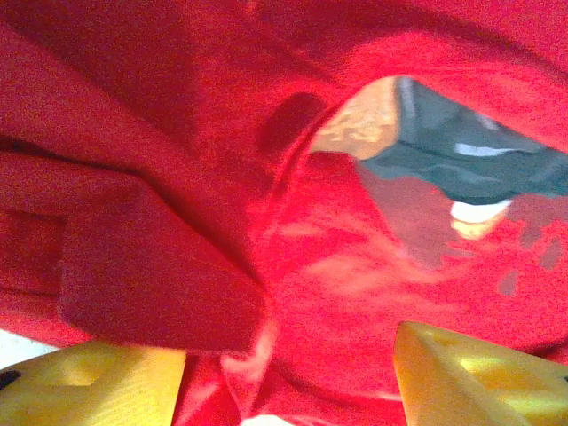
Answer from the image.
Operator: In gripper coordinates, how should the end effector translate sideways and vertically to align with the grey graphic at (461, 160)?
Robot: 0.073 metres to the right / 0.026 metres up
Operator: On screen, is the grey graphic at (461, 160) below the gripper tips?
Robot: no
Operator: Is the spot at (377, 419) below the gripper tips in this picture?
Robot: yes
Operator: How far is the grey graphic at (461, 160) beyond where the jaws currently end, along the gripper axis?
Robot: about 0.074 metres
